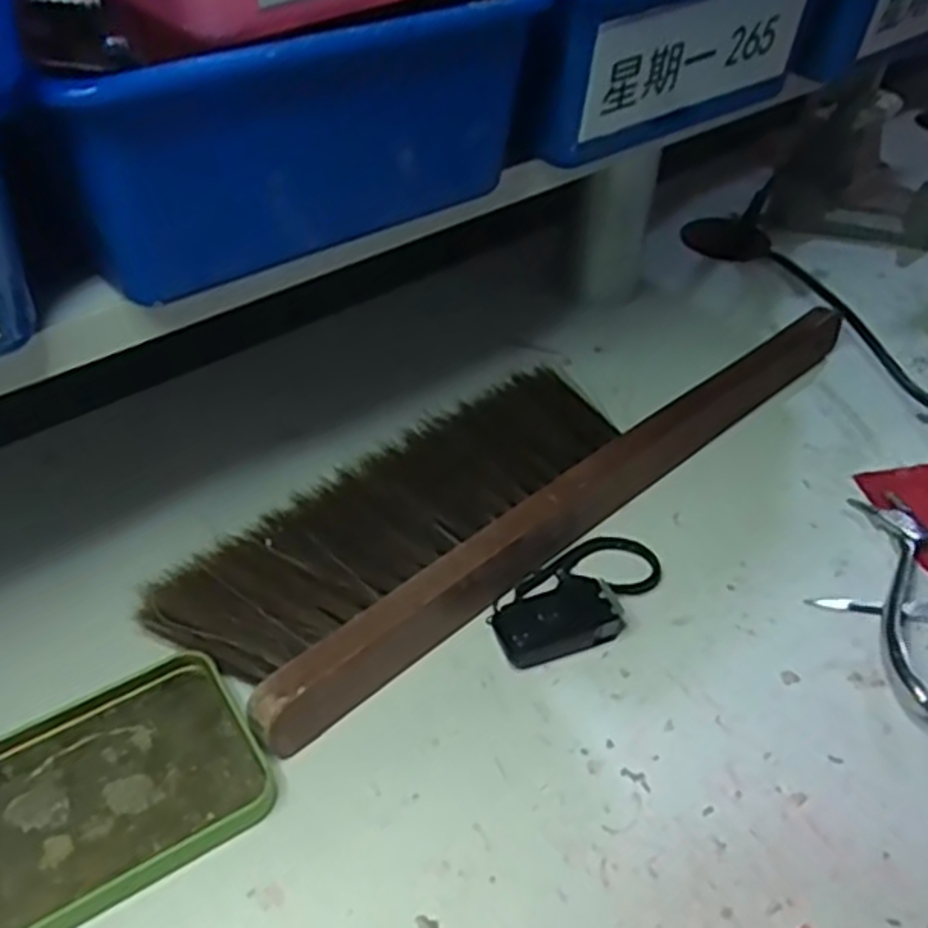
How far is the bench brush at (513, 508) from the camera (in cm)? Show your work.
Edge pixels: (253, 731), (826, 306)
Real size parallel to the image plane: about 32.3 cm
Apparent size = sqrt((826 - 253)^2 + (731 - 306)^2) = 713 px
Focal length: about 880 px
Distance from the camera = focal length * real size / apparent size = 880 * 32.3 / 713 = 39.9 cm
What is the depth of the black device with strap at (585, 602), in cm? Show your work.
Edge pixels: (502, 651), (657, 557)
Real size parallel to the image plane: about 7.1 cm
Apparent size = sqrt((657 - 502)^2 + (651 - 557)^2) = 181 px
Distance from the camera = focal length * real size / apparent size = 880 * 7.1 / 181 = 34.5 cm
